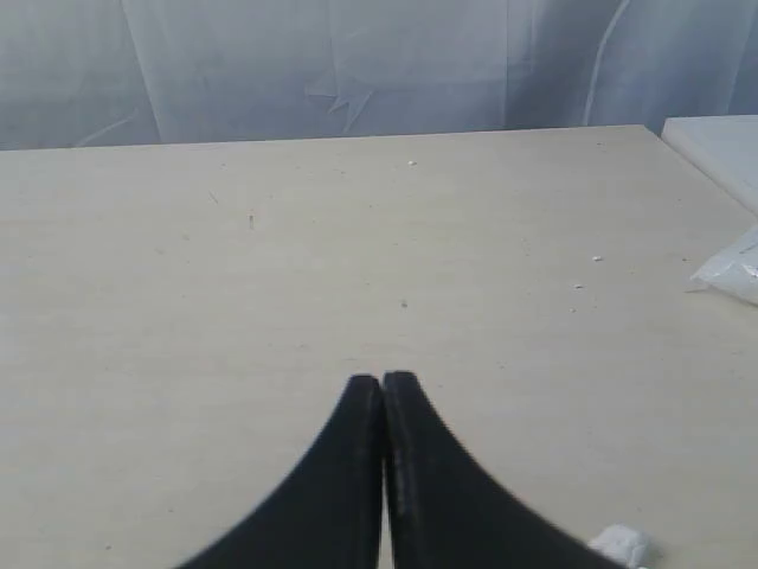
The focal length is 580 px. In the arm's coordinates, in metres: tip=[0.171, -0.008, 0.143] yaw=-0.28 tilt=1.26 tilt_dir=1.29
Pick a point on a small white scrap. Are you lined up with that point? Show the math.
Small white scrap: pixel (622, 547)
Spot straight below the gripper: below the picture
Offset right in the picture ≈ 0.114 m
Offset up in the picture ≈ 0.053 m
Picture right, in the arm's axes = (cos(yaw), sin(yaw)) = (cos(-0.28), sin(-0.28)) = (0.961, -0.276)
Picture up, in the arm's axes = (-sin(yaw), cos(yaw)) = (0.276, 0.961)
Move = offset right × picture right + offset up × picture up = 0.114 × (0.961, -0.276) + 0.053 × (0.276, 0.961) = (0.124, 0.019) m
New position = tip + move = (0.171, -0.008) + (0.124, 0.019) = (0.295, 0.011) m
Length of the move = √(0.124² + 0.019²) = 0.125 m
Lined up (within 0.02 m)? 0.125 ≥ 0.02, so no
